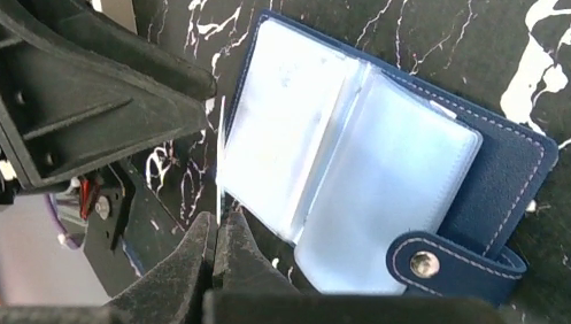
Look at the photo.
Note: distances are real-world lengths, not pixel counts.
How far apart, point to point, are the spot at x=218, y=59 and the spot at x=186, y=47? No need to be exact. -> 4 centimetres
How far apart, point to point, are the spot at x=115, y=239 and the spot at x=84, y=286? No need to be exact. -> 10 centimetres
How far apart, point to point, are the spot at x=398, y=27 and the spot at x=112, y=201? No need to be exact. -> 29 centimetres
